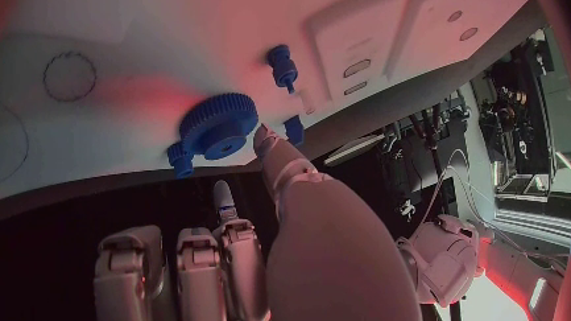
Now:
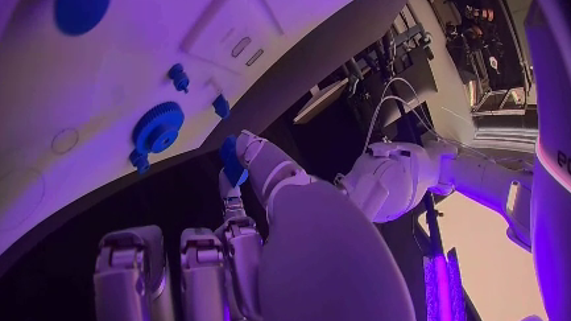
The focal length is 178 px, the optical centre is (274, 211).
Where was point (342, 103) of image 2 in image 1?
[371, 157]
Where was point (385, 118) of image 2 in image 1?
[415, 182]
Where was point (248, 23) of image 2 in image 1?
[381, 43]
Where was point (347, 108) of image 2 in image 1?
[375, 163]
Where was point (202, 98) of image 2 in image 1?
[282, 109]
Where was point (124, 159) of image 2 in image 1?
[160, 150]
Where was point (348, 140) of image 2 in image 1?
[371, 195]
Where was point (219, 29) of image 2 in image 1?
[360, 30]
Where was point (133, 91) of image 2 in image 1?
[213, 49]
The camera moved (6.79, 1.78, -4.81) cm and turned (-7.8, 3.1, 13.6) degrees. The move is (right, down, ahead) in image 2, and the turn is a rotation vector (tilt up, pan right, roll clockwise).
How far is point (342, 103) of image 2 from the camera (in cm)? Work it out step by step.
Same point in image 1: (371, 157)
Lens distortion: too large to triangulate
Depth by eye: about 219.0 cm
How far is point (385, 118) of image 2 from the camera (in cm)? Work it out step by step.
Same point in image 1: (415, 182)
Lens distortion: too large to triangulate
Depth by eye: about 122.2 cm
